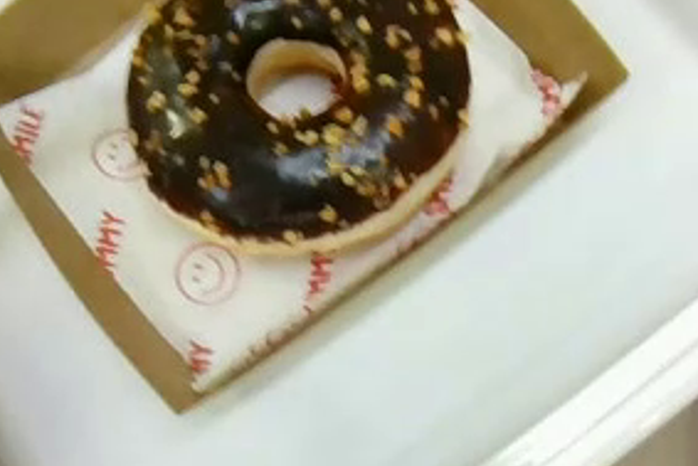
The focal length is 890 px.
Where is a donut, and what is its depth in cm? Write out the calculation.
Location: (346, 8)
Edge pixels: (127, 94), (467, 94)
Apparent size = 467 - 127 = 340 px
Actual size: about 8.9 cm
Distance from the camera = focal length * actual size / apparent size = 890 * 8.9 / 340 = 23.3 cm
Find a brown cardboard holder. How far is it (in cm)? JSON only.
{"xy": [55, 28], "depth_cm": 25.1}
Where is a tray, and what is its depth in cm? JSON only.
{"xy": [696, 208], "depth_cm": 22.5}
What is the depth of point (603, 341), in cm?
22.7
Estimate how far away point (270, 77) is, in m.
0.23
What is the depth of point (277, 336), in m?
0.22
